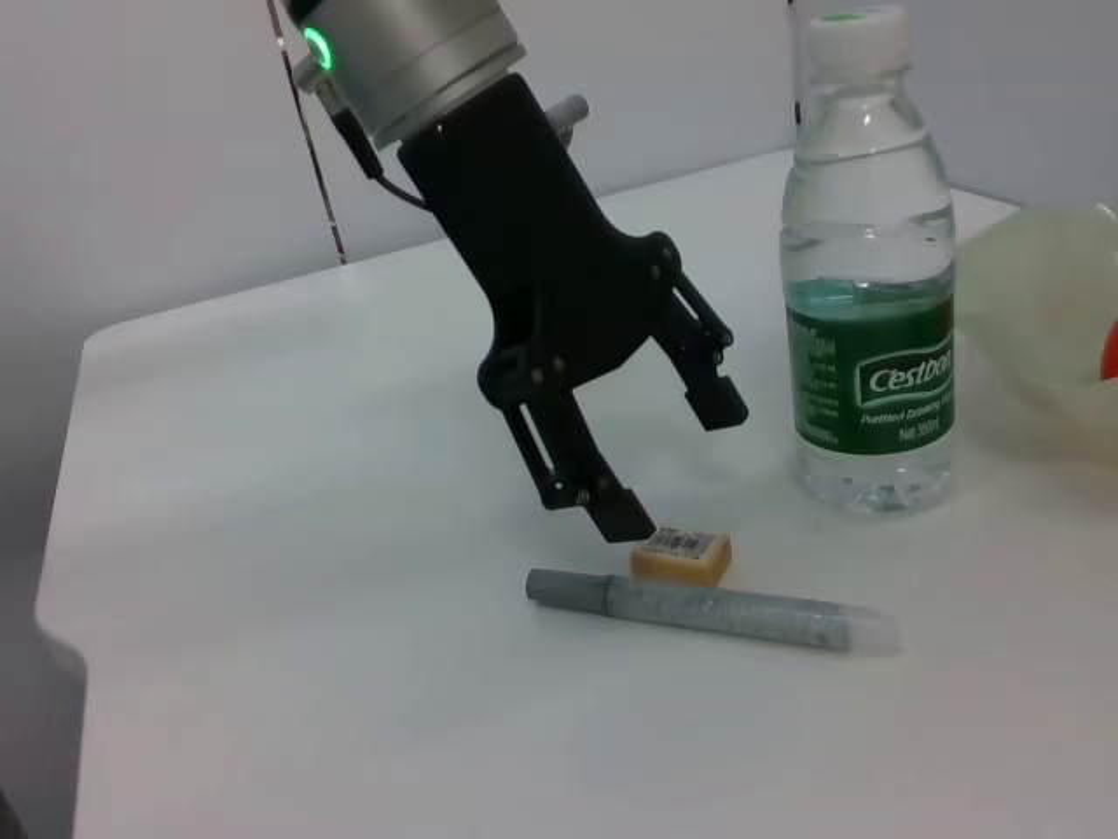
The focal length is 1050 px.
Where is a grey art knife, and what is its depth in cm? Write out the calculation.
Position in the image: (708, 605)
Endpoints: (526, 583), (897, 637)
Size in the image = sqrt((897 - 526)**2 + (637 - 583)**2) = 375 px
Real size ~ 13.2 cm
Distance from the camera = focal length * real size / size in the image = 1050 * 13.2 / 375 = 37.0 cm
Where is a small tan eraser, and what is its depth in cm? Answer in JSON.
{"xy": [682, 553], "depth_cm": 38.9}
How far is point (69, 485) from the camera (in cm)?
56.4
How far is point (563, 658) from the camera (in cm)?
37.0
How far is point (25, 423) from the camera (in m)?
0.820
